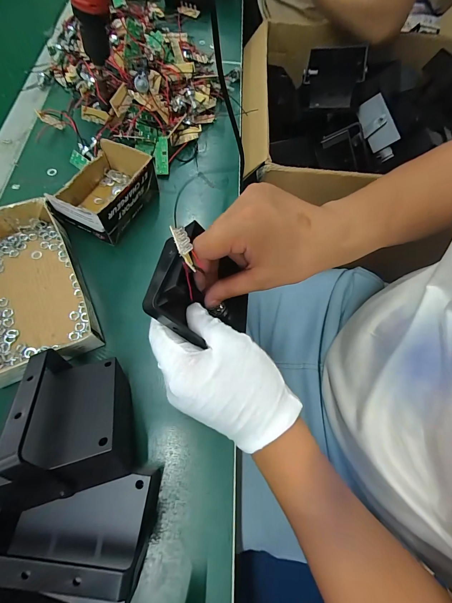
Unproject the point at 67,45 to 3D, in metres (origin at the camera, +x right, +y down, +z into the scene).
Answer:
(-0.241, -0.389, 0.422)

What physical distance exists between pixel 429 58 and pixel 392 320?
0.59 metres

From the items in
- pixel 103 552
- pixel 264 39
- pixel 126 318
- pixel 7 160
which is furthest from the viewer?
pixel 264 39

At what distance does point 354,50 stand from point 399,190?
0.31 metres

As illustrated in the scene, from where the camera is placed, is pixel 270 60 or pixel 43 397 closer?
pixel 43 397

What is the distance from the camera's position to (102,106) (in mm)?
345

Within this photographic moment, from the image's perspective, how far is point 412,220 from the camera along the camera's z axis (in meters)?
0.28

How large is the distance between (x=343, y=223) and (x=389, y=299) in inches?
5.22

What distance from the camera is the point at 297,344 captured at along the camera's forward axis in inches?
16.87

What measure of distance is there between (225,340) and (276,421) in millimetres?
71

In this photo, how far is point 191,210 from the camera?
35.7 cm

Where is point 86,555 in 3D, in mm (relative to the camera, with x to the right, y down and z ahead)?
(-97, 177, 194)

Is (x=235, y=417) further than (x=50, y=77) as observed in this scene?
No

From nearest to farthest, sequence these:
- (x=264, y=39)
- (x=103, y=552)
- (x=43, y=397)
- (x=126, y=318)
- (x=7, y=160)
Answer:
1. (x=103, y=552)
2. (x=43, y=397)
3. (x=126, y=318)
4. (x=7, y=160)
5. (x=264, y=39)

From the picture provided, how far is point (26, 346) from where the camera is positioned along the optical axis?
0.897 feet

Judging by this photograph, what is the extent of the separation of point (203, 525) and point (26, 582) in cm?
12.1

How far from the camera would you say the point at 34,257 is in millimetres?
315

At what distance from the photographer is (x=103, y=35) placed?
0.928 feet

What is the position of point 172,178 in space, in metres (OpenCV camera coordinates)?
(-0.072, -0.166, 0.375)

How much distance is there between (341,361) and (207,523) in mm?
219

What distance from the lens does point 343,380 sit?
0.32 metres

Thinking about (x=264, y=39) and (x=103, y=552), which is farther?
(x=264, y=39)

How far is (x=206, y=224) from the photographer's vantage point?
0.35m
